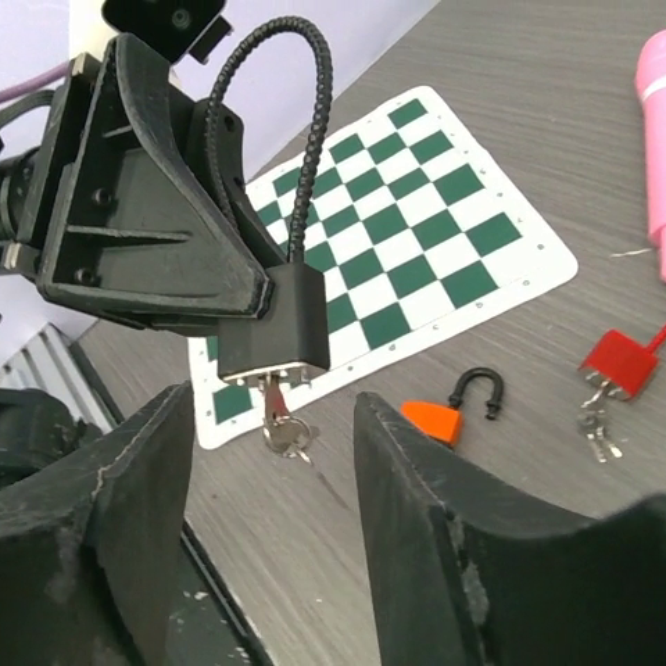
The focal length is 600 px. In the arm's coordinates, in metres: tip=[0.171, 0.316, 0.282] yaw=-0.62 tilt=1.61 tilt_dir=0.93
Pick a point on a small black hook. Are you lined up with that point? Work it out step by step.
Small black hook: at (473, 373)
Spot straight below the gripper: (506, 656)
Error right in the picture ≈ 0.024 m (measured parallel to the ground, though from here the point appears left of the landing spot)
Error up in the picture ≈ 0.178 m
Picture right, in the arm's axes = (cos(yaw), sin(yaw)) = (cos(-0.62), sin(-0.62)) = (0.814, -0.581)
Picture up, in the arm's axes = (-sin(yaw), cos(yaw)) = (0.581, 0.814)
Move = error right × picture right + error up × picture up = 0.024 × (0.814, -0.581) + 0.178 × (0.581, 0.814) = (0.123, 0.131) m
Goal = tip + move = (0.171, 0.316) + (0.123, 0.131) = (0.294, 0.447) m
Length of the move = √(0.123² + 0.131²) = 0.180 m
Lined up (within 0.02 m)? 0.180 ≥ 0.02, so no
